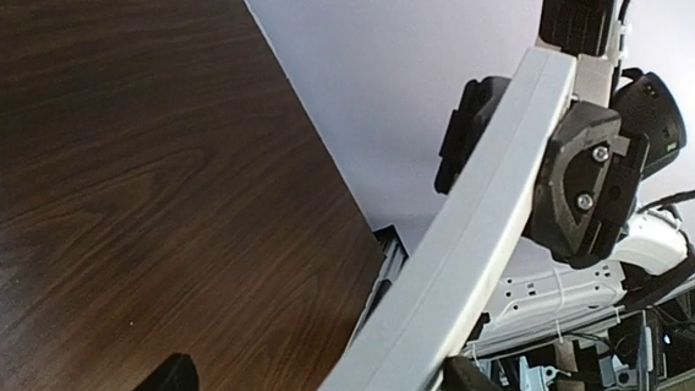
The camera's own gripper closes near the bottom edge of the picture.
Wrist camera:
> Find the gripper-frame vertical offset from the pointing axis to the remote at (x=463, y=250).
3.0 cm up
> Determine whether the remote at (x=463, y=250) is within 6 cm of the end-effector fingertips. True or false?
True
